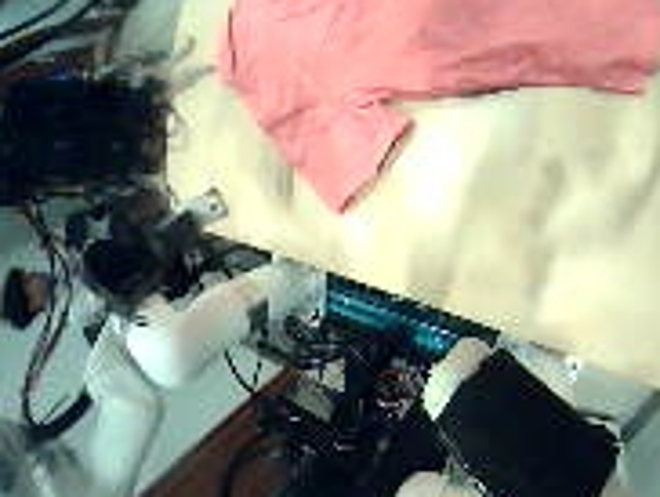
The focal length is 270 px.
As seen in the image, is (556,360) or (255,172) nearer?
(556,360)

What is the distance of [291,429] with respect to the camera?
265 millimetres

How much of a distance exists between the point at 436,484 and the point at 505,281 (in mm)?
240

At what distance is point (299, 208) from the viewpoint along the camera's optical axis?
0.454 meters

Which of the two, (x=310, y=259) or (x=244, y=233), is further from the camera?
(x=244, y=233)

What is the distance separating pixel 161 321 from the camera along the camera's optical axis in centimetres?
33.3

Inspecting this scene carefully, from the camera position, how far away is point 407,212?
0.344m

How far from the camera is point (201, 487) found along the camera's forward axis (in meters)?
1.067

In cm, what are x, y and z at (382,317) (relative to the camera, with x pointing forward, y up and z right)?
(46.9, -12.1, 9.1)

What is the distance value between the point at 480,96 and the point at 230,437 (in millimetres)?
1810

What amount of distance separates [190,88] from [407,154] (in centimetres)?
54.3

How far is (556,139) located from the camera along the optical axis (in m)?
0.218

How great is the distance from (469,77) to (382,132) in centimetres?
11.6

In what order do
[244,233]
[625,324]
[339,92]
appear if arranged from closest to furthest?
1. [625,324]
2. [339,92]
3. [244,233]

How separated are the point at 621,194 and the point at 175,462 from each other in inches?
74.32

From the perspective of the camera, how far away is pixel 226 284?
16.86 inches

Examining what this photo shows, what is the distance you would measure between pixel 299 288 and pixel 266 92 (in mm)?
335

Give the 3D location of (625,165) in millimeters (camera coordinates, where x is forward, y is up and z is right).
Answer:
(174, 107, 287)

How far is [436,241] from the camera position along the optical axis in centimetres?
32.9

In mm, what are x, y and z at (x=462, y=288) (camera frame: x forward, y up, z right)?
(320, -47, 168)

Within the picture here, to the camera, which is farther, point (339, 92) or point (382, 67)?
point (339, 92)

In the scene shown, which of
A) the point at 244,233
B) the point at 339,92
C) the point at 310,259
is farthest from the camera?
the point at 244,233

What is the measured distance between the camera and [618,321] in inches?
7.79
